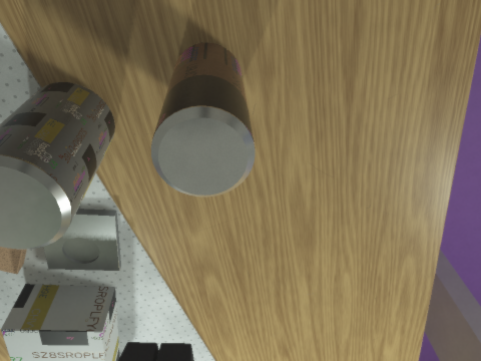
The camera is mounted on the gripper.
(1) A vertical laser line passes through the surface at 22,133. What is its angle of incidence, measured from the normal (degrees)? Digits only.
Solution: 90
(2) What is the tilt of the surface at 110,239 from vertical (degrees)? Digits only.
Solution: 89
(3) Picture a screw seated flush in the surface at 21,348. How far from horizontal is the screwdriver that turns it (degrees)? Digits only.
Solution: 90
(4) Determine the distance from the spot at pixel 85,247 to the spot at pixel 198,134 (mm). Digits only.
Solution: 258
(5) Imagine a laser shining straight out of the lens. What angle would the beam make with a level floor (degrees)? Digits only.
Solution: 57
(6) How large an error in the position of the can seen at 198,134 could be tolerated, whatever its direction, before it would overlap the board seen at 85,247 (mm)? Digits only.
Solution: 134
